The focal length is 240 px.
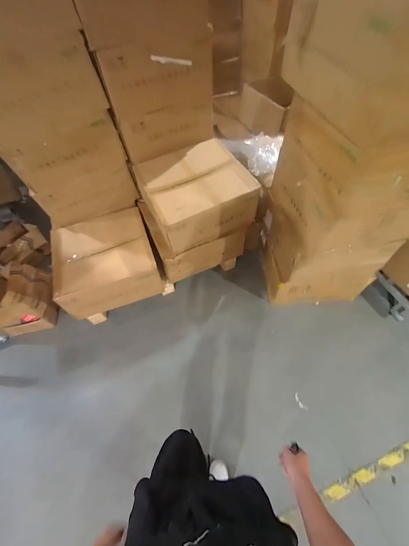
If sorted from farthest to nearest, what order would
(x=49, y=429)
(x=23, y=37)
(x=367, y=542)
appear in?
(x=49, y=429) > (x=367, y=542) > (x=23, y=37)

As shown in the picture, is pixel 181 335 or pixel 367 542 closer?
pixel 367 542

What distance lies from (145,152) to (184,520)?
5.053 feet

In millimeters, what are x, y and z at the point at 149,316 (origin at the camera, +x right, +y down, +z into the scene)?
(-375, 295, 1651)

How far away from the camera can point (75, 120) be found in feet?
3.743

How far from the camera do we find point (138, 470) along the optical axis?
1.316m

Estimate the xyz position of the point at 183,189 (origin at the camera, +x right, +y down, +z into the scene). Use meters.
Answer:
(-0.112, -0.446, 1.298)

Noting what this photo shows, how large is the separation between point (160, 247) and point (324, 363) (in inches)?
50.25

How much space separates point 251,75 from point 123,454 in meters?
2.967

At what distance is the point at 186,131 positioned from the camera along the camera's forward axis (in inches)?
56.53

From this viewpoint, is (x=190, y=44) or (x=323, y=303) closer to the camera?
(x=190, y=44)

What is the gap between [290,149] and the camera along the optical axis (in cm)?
111.5

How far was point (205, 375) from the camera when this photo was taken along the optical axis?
145.4 centimetres

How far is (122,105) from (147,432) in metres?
1.756

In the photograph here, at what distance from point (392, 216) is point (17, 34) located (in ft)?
5.216

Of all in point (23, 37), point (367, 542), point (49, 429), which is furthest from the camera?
point (49, 429)

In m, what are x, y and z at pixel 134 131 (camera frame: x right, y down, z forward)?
(-0.377, -0.762, 1.314)

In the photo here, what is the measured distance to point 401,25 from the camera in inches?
21.34

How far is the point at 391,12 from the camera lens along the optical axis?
555 mm

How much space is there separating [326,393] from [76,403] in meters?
1.515

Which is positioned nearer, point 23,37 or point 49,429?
point 23,37

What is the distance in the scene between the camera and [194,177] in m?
1.442

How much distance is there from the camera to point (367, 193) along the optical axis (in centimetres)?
87.7
